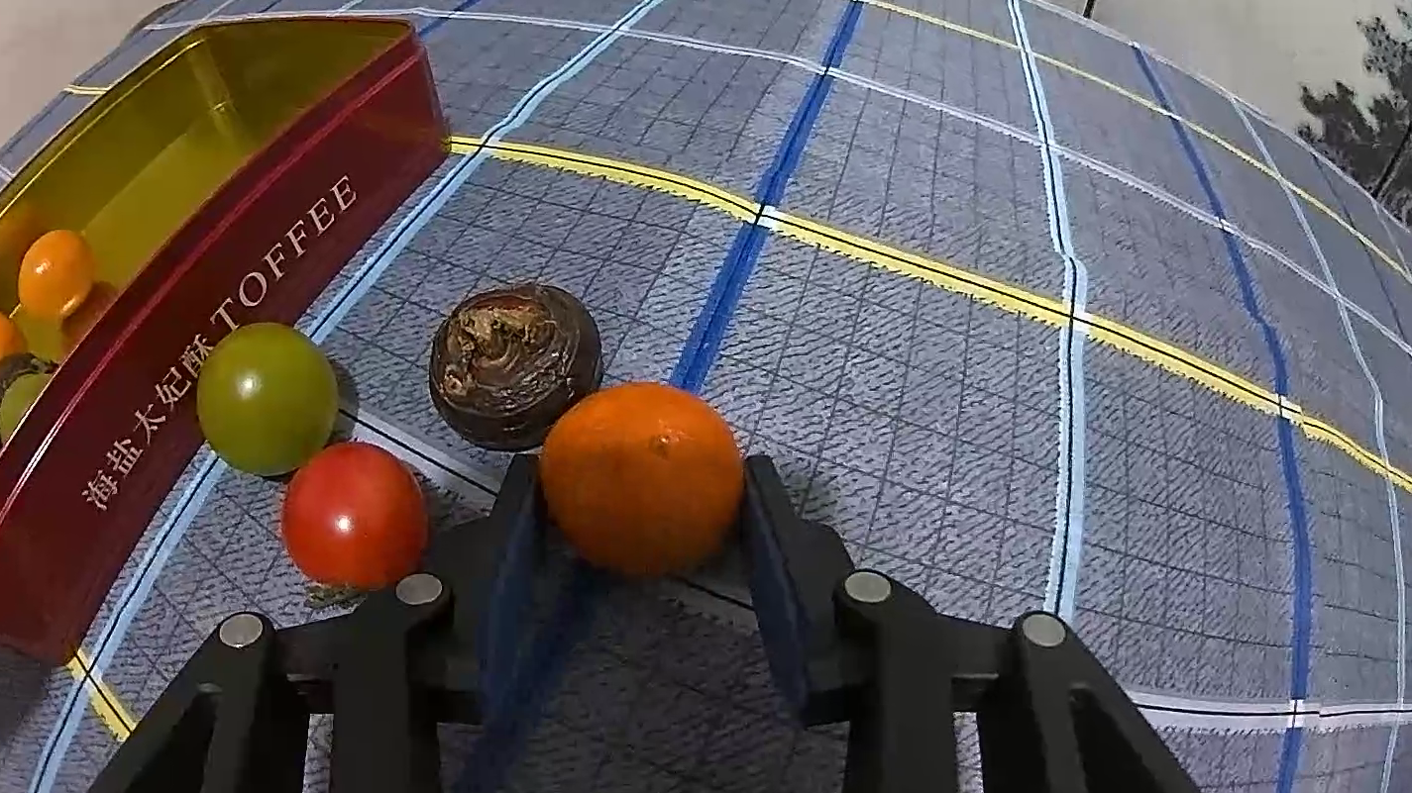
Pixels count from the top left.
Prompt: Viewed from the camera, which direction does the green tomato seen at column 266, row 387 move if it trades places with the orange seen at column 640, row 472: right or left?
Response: right

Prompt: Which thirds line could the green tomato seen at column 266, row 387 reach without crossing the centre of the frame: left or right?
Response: left

